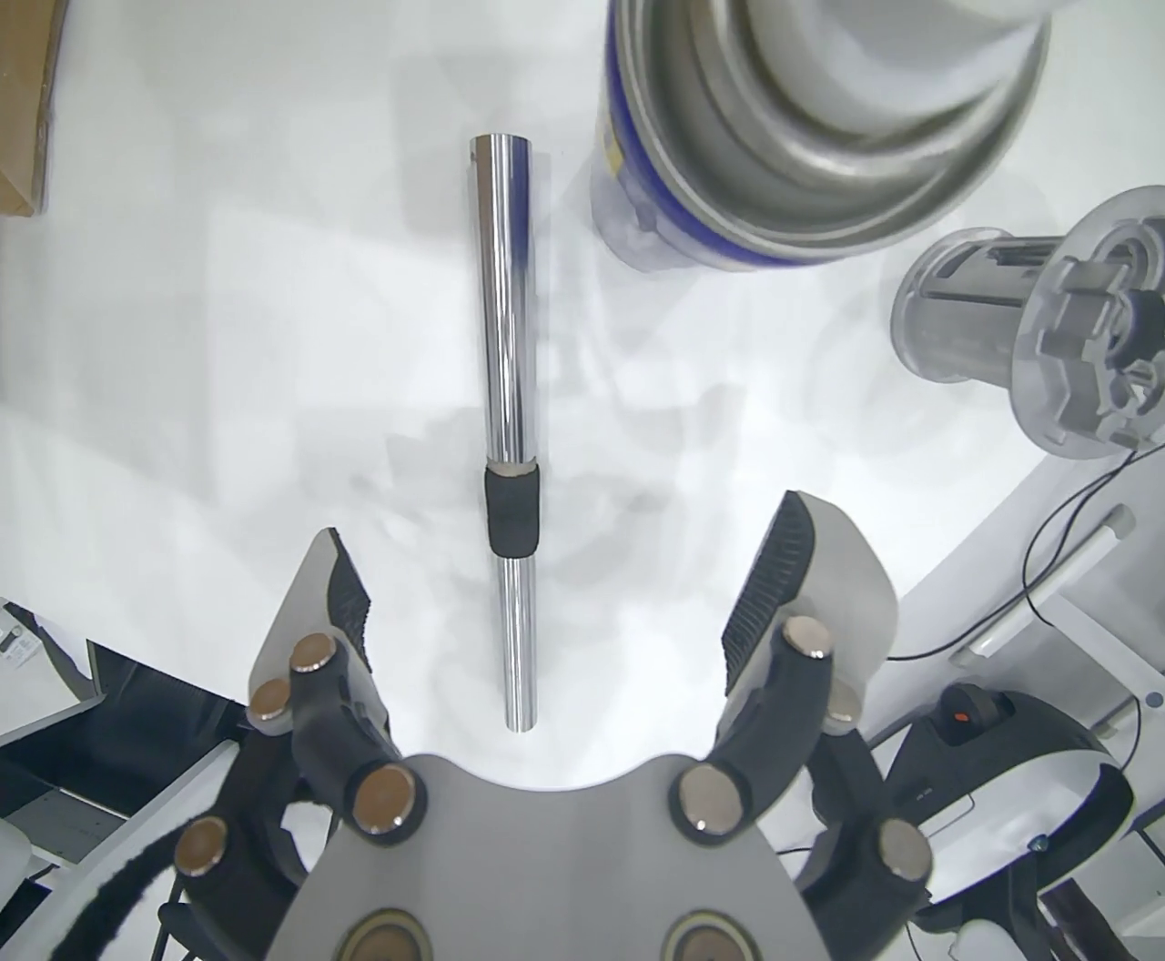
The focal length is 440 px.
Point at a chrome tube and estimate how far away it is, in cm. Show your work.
Location: (508, 362)
Edge pixels: (486, 433), (537, 432)
Span in pixels = √((537 − 486)² + (433 − 432)²) = 51 px
Real span ≈ 1.7 cm
Distance from the camera = focal length × real span ÷ span in pixels = 440 × 1.7 ÷ 51 = 14.7 cm
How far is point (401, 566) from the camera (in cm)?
18.3
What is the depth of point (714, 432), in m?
0.152
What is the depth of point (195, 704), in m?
0.579
